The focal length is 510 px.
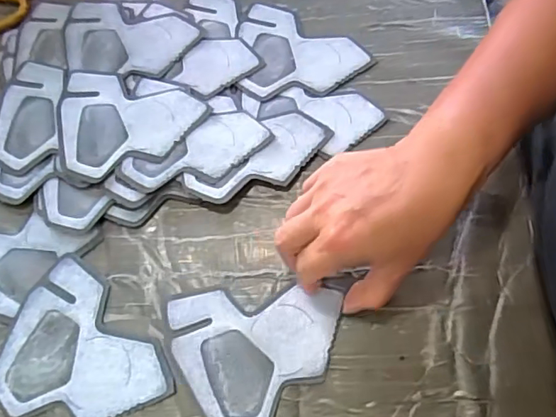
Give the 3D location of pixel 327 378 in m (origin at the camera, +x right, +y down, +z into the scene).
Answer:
(0.034, 0.113, 0.357)

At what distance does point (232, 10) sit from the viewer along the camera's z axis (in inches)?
18.86

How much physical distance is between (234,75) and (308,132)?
87 millimetres

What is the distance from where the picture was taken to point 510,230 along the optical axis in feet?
1.233

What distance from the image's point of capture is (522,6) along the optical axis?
32.1cm

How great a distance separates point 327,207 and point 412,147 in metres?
0.066

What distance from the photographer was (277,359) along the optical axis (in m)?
0.363

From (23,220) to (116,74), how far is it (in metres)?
0.142

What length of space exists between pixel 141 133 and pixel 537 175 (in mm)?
314

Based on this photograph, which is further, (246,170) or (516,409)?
(246,170)

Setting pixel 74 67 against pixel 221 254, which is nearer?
pixel 221 254

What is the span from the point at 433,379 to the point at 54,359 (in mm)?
261

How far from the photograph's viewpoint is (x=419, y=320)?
1.190ft

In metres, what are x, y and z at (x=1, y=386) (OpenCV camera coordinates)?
(-0.188, 0.120, 0.372)

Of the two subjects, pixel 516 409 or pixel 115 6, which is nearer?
pixel 516 409

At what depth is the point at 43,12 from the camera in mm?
486

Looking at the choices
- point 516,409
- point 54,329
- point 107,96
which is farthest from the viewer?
point 107,96

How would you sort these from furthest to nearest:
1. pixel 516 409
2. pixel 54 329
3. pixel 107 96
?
pixel 107 96 → pixel 54 329 → pixel 516 409

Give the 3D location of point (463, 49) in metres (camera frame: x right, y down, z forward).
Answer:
(0.167, -0.143, 0.442)

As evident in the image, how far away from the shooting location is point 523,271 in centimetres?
36.5

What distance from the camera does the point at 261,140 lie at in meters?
0.415

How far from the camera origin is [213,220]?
1.337 feet

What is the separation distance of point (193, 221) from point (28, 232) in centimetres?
12.8
